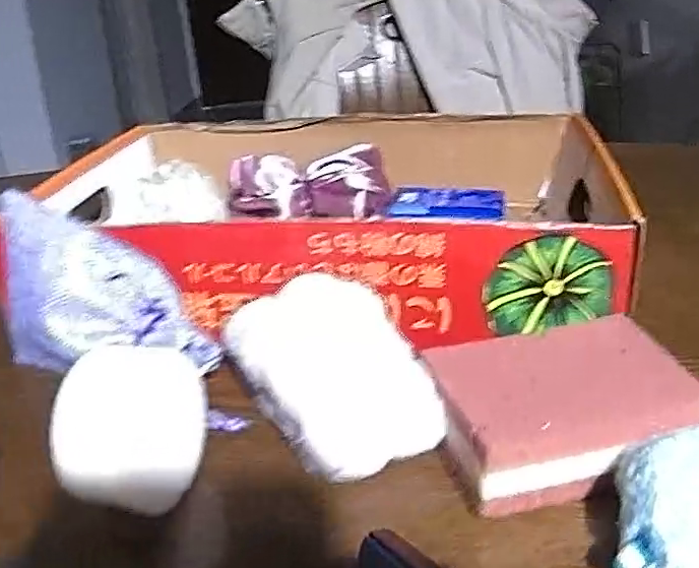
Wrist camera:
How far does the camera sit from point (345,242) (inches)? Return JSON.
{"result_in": 13.4}

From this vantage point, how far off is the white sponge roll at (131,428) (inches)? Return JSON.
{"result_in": 9.6}

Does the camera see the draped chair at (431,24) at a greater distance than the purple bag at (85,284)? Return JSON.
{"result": true}

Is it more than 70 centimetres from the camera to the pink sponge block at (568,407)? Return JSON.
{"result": false}

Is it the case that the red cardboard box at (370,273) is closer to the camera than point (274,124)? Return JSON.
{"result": true}

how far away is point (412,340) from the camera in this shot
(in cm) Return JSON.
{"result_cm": 35.7}

